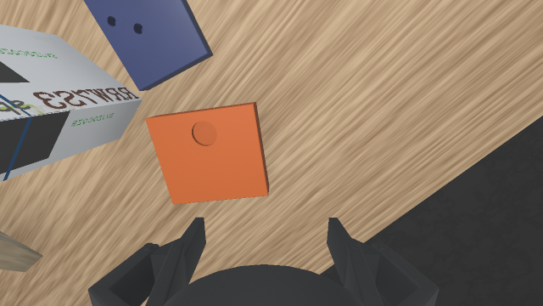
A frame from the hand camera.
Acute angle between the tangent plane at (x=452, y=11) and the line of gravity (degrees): 90
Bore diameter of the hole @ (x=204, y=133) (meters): 0.019
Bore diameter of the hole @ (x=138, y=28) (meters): 0.007
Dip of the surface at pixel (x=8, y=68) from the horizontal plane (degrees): 90
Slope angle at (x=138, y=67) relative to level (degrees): 0
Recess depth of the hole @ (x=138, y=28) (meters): 0.008
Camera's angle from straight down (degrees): 19
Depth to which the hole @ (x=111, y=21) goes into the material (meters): 0.007
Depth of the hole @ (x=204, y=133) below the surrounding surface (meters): 0.003
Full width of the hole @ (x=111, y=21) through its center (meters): 0.006
